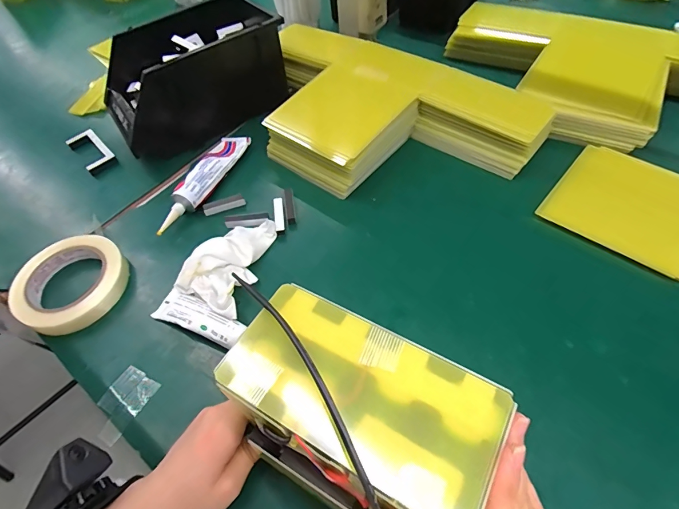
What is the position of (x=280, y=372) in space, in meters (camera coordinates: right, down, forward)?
(-0.032, 0.063, 0.205)

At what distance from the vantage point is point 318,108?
53.9 cm

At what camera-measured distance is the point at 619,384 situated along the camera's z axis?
338 millimetres

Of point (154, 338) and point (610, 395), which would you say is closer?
point (610, 395)

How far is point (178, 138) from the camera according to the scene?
0.551 m

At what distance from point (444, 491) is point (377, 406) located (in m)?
0.044

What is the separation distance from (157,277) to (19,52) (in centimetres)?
78.4

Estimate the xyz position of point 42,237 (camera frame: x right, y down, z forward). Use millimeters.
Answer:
(-375, -21, 467)

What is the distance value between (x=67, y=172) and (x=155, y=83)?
0.188 metres

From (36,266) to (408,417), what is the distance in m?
0.429

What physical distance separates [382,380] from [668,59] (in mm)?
590

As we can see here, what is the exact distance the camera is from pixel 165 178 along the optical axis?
1.700 feet

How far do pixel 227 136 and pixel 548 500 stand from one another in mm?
532

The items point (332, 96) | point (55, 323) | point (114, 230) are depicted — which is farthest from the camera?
point (332, 96)

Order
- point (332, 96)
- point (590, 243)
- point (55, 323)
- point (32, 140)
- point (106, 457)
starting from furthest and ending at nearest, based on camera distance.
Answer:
point (32, 140) → point (332, 96) → point (590, 243) → point (55, 323) → point (106, 457)

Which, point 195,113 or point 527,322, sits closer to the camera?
point 527,322

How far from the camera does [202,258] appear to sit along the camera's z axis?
38.8 cm

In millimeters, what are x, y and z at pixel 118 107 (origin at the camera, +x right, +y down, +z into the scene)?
(-315, -209, 535)

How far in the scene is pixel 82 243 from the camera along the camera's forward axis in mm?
422

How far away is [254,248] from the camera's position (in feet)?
1.399

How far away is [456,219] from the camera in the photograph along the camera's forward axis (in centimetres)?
44.6

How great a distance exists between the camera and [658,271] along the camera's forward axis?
0.391 meters

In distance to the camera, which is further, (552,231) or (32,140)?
(32,140)
